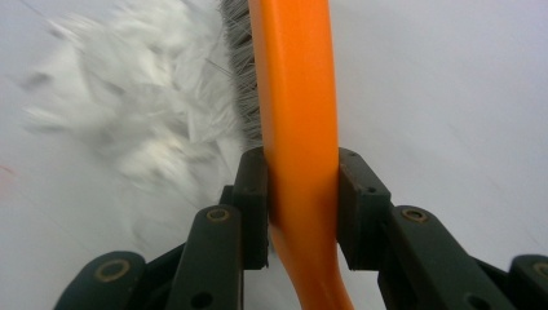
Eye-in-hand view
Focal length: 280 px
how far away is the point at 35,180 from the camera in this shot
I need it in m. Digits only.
0.162
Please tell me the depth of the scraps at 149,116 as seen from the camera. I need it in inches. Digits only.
6.6
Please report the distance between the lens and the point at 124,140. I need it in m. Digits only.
0.165
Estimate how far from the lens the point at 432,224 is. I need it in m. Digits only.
0.067
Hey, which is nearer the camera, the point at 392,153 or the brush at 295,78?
brush at 295,78
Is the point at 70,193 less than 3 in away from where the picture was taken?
no
